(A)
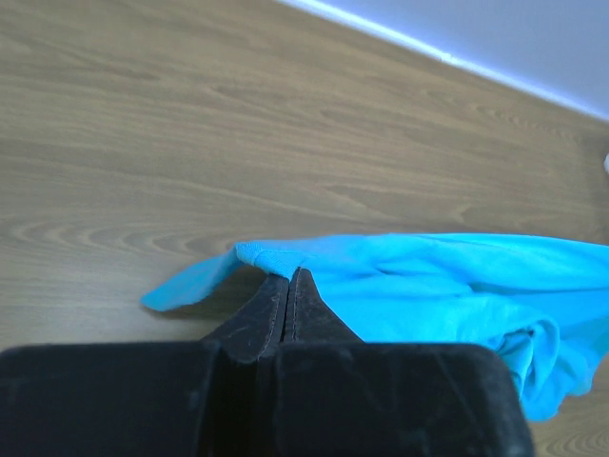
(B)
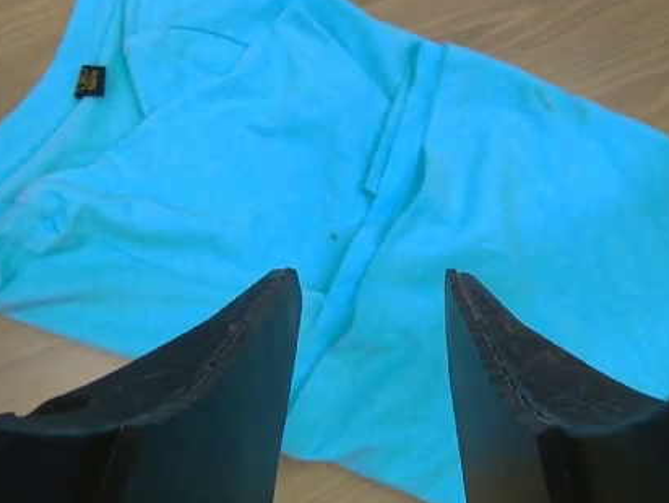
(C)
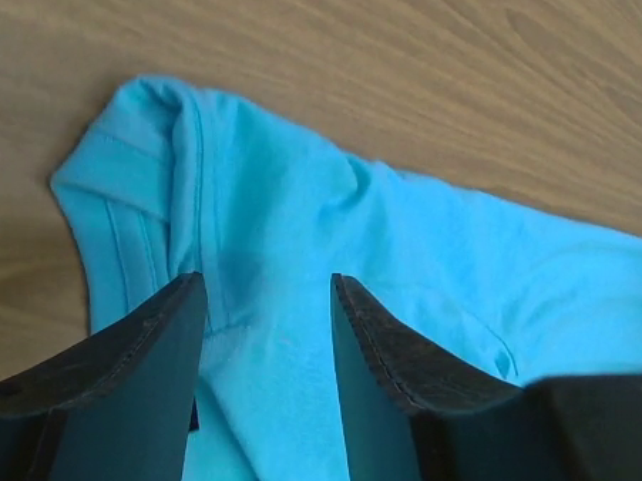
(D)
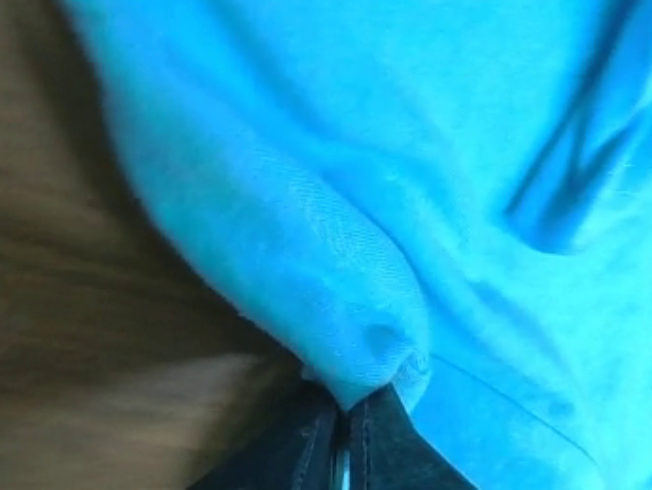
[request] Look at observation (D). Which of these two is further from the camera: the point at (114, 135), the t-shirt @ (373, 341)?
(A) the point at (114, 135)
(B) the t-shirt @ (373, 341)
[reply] B
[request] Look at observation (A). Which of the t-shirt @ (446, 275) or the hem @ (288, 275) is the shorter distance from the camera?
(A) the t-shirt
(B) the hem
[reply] B
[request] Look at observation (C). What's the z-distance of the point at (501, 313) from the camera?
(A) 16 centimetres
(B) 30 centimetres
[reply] B
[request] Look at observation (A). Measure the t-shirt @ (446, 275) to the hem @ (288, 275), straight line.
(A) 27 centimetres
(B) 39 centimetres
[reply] A
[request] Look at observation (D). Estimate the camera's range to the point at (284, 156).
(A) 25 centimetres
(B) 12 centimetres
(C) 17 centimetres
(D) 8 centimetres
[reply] B
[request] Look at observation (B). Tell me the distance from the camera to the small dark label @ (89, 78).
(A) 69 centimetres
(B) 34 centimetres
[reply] B
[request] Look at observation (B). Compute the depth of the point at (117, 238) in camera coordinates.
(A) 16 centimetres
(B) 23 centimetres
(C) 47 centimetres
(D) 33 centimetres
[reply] D
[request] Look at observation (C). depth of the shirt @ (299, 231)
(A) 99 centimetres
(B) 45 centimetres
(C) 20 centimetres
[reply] C
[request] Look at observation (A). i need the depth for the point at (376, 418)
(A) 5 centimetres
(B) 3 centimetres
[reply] B
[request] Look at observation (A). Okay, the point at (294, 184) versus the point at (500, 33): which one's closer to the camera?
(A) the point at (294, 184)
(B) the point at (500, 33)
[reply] A
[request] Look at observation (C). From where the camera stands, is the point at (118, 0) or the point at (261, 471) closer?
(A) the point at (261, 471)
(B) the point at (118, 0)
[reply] B
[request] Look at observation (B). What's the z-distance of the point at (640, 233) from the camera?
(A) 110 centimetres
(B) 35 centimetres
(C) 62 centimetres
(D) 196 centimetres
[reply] B
